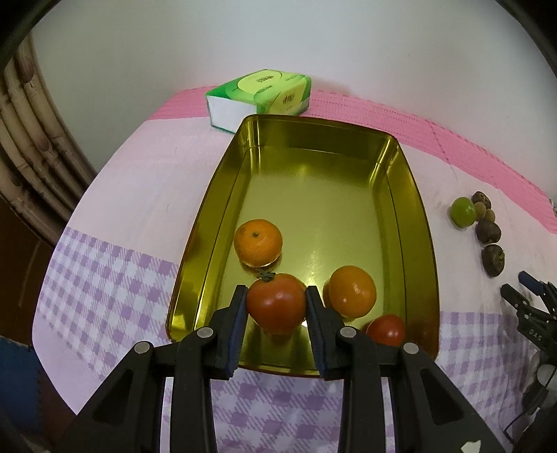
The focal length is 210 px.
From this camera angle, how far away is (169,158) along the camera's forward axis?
255mm

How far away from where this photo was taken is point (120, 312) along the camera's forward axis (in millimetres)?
154

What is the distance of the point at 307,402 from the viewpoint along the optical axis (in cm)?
12.6

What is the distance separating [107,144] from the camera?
574mm

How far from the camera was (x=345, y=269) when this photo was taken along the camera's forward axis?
0.150 metres

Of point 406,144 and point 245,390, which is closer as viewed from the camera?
point 245,390

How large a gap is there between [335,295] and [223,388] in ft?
0.365

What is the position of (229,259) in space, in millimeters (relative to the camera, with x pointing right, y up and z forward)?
(-41, -19, 180)

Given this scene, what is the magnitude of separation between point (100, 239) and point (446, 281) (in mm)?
388

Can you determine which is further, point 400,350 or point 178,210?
point 178,210

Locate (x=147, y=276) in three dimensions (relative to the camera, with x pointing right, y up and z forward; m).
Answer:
(-0.120, -0.037, 0.171)

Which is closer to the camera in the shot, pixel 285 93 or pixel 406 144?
pixel 285 93

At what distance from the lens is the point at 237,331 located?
84 mm

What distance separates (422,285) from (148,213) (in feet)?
0.897

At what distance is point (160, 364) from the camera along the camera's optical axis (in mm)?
63

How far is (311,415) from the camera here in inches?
4.71

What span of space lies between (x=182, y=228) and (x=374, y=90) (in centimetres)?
42.3
